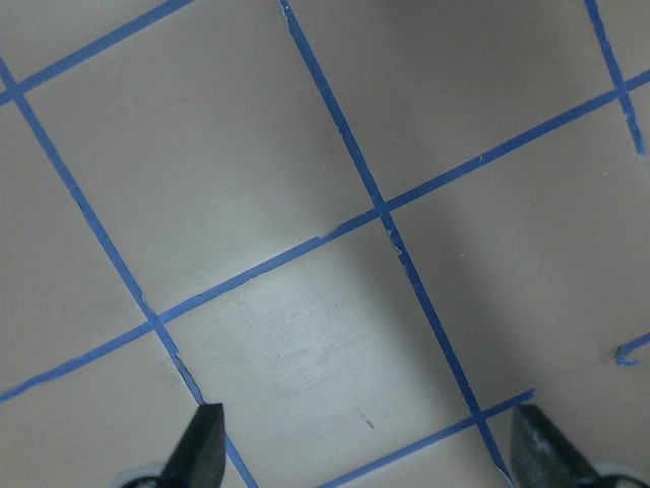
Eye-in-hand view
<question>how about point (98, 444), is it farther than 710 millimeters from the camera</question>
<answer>no</answer>
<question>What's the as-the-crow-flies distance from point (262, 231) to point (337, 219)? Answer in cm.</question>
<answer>7.2 centimeters</answer>
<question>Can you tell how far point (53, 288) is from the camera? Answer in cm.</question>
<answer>44.3 centimeters</answer>
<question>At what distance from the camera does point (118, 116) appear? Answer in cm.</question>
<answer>41.7 centimeters</answer>
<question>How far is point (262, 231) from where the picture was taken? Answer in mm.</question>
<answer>441 millimeters</answer>
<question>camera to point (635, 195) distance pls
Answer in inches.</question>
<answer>17.7 inches</answer>
